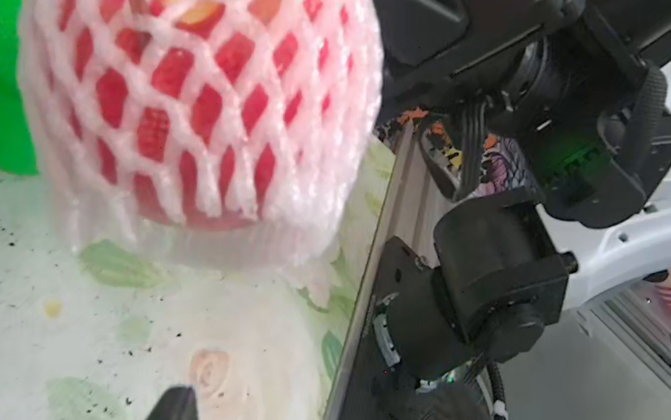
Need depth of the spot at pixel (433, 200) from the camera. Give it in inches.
25.7 inches
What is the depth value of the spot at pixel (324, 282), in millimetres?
462 millimetres
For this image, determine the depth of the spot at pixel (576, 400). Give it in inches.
24.8 inches
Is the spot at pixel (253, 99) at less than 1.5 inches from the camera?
No
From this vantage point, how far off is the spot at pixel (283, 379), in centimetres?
39.2 centimetres
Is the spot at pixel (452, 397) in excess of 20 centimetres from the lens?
No
